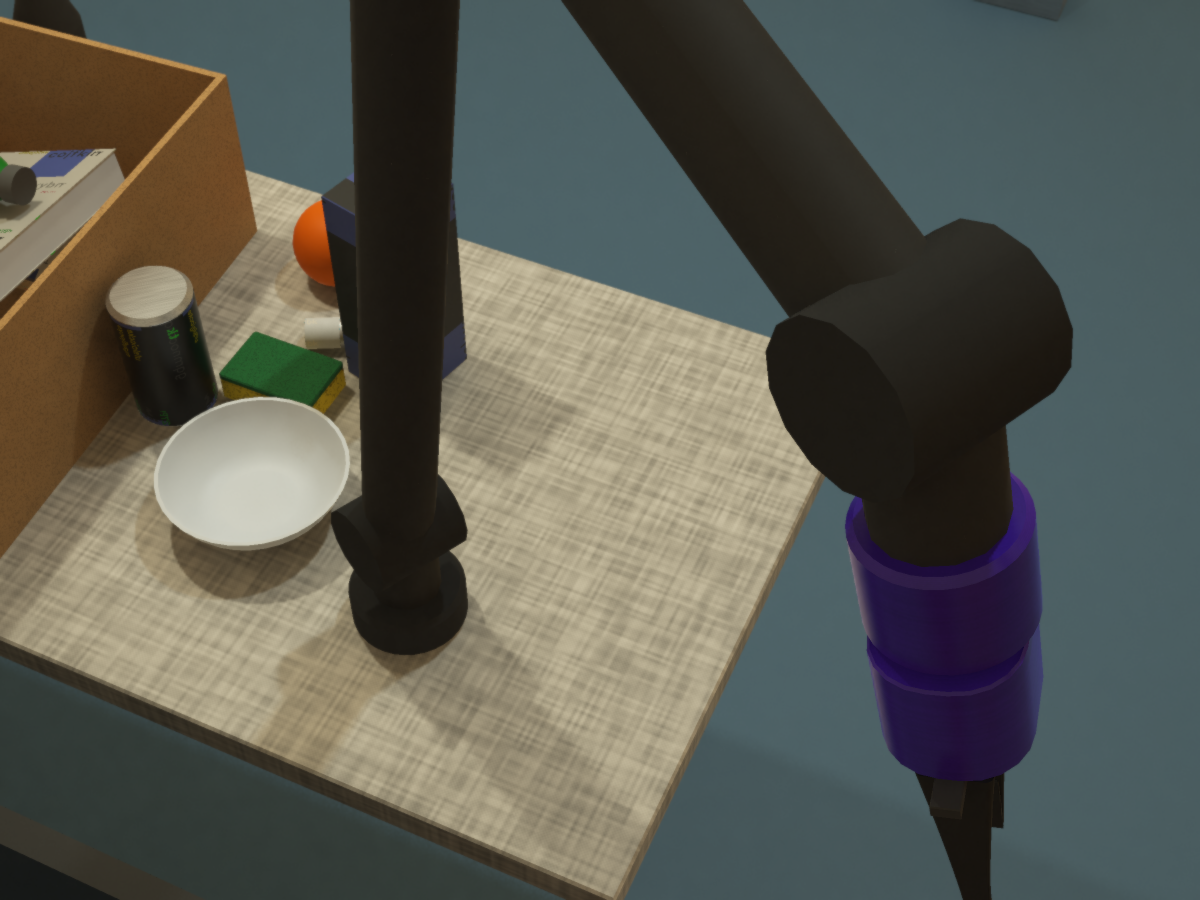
Depth comparison of the spot at (295,257) and the can at (162,344): the farther is the spot at (295,257).
From where the picture was taken, the bowl at (252,473) is about 4 ft away.
The scene depth at the sponge at (282,373) is 4 ft.
The depth of the spot at (234,525) is 4 ft.
Relative to the camera, the spot at (1086,381) sits at a depth of 8 ft.
